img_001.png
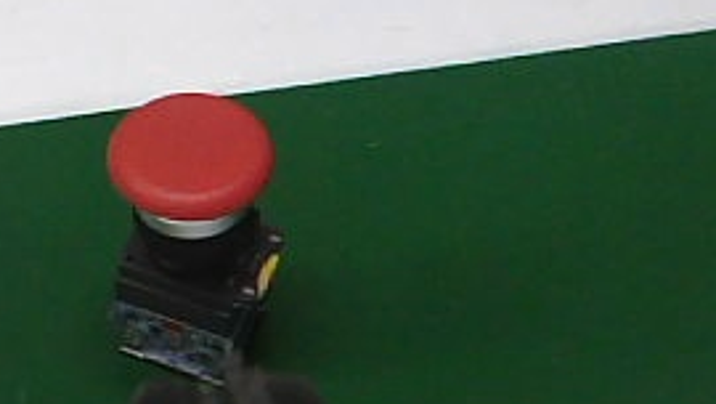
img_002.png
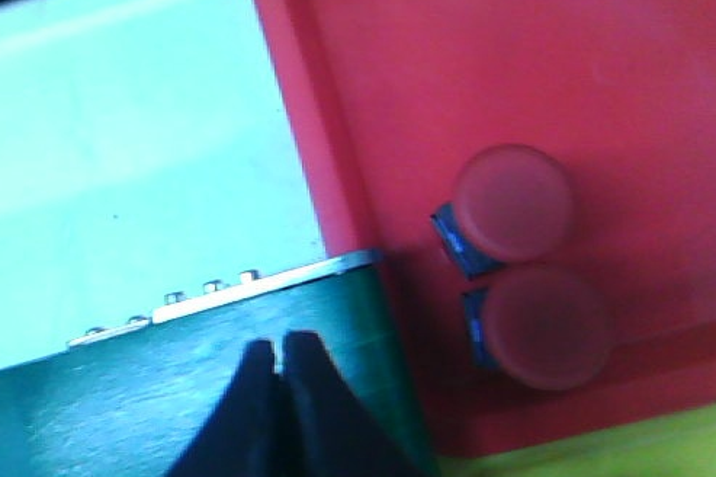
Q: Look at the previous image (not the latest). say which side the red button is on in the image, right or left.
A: left
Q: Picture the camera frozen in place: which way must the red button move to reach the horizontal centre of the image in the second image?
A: left
